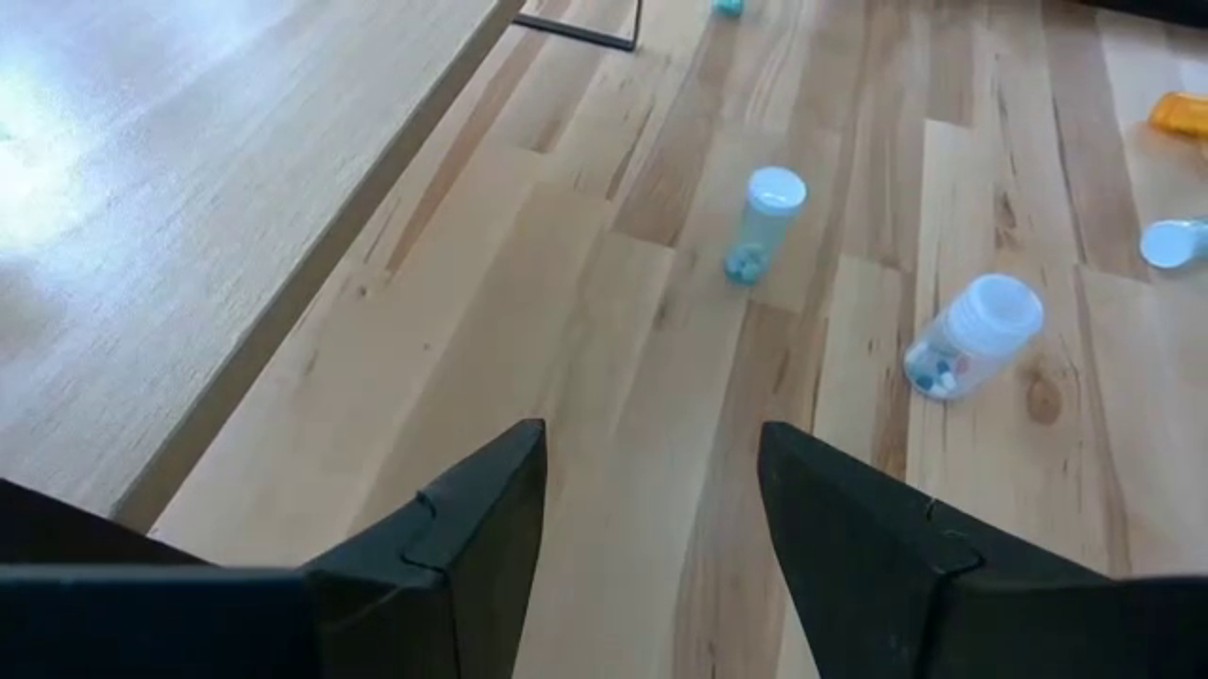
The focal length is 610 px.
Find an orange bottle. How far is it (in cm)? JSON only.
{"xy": [1167, 114], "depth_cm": 41.8}
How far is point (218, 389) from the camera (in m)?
0.123
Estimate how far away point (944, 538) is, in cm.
6.5
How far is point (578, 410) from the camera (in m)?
0.283
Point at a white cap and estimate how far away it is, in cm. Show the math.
Pixel: (778, 191)
Endpoints: (748, 191), (806, 191)
Apparent span = 806 − 748 = 58 px
True span ≈ 2.7 cm
Depth = focal length × true span / apparent span = 610 × 2.7 / 58 = 28.4 cm
